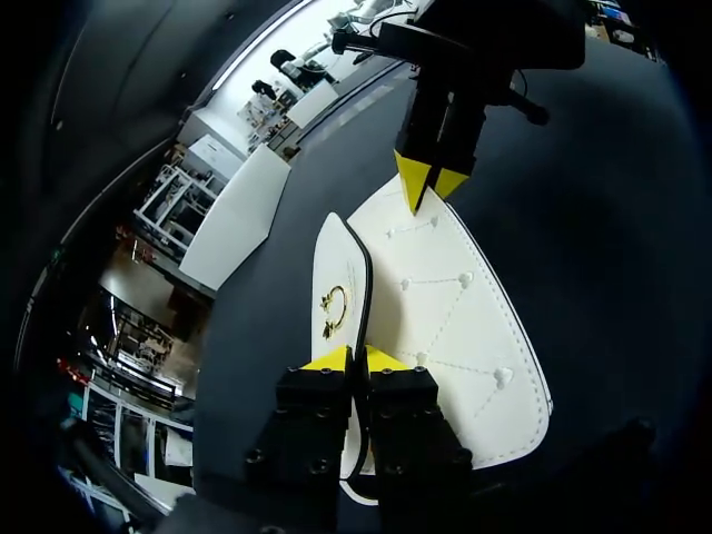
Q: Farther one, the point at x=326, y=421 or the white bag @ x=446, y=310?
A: The white bag @ x=446, y=310.
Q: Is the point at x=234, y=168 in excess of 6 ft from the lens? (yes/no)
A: Yes.
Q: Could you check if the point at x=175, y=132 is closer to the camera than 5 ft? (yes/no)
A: No.
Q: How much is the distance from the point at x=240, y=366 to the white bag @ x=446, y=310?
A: About 1.2 ft.
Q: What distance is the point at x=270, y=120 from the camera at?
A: About 14.1 ft.
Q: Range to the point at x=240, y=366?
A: About 1.1 ft.
